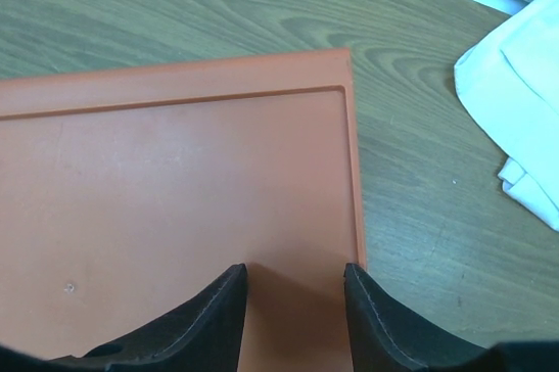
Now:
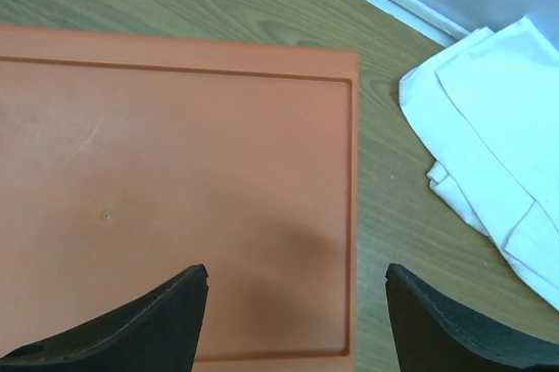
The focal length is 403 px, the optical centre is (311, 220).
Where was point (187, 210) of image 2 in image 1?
[185, 272]
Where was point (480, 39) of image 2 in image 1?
out of view
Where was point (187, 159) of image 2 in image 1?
[180, 212]
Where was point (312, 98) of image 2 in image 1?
[326, 117]
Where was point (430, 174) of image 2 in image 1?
[502, 174]
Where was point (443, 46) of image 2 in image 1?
[508, 14]
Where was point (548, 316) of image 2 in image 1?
out of view
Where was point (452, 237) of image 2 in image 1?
[535, 248]
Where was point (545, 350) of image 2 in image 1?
on the gripper
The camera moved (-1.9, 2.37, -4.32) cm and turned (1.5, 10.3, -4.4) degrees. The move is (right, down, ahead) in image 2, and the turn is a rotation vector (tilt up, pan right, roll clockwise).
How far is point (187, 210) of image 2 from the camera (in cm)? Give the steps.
Match in image 1: (185, 272)
Lens distortion: small
With the camera's turn undone = (185, 272) rotated by (-1.5, -10.3, 4.4) degrees = (95, 274)
Parallax in x = 95 - 187 = -92 px
Pixels from centre = 95 - 311 = -216 px
Depth = (focal length × move right - pixels from centre × move ahead) / parallax = (403 × (-1.9) - (-216) × (-4.32)) / (-92) = (-765.7 - 933.12) / (-92) = -1698.82 / (-92) = 18.5 cm
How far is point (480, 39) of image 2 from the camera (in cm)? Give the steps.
Match in image 1: out of view, so can't triangulate
Depth by eye ≈ 34.5 cm
